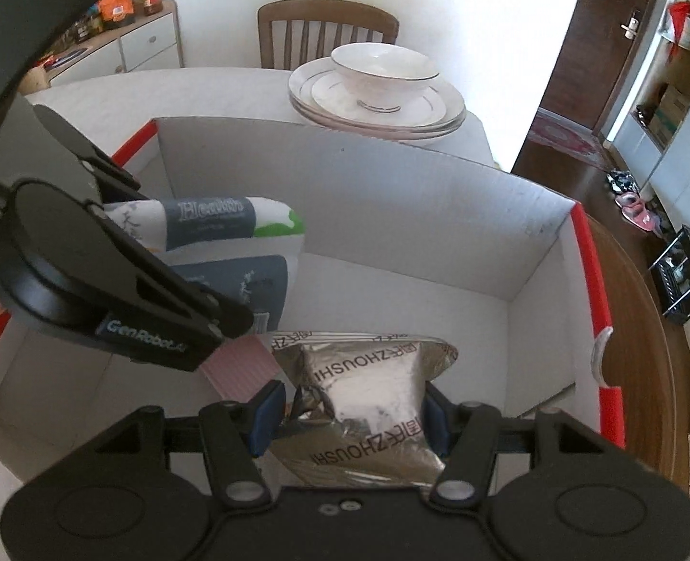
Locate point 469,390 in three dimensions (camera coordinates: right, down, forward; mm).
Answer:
(81, 70, 214)

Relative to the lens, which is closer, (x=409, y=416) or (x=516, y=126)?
(x=409, y=416)

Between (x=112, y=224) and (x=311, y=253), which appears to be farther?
(x=311, y=253)

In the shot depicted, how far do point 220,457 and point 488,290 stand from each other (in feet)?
0.757

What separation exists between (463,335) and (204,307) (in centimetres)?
17.7

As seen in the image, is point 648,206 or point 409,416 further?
point 648,206

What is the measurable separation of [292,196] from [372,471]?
176 millimetres

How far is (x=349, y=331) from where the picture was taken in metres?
0.234

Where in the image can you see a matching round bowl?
(386, 73)

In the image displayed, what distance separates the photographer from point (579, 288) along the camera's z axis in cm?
15.3

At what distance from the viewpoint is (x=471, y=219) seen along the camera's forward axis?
20.9cm

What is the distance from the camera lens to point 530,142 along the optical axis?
1930 mm

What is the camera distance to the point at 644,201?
1666 mm

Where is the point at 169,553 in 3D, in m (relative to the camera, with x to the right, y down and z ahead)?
(-0.026, 0.039, 0.035)

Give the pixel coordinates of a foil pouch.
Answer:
(373, 399)

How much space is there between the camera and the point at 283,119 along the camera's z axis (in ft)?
1.296

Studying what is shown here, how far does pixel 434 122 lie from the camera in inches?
13.12

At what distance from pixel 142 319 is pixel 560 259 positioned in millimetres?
208

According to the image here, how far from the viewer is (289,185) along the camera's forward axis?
0.223m
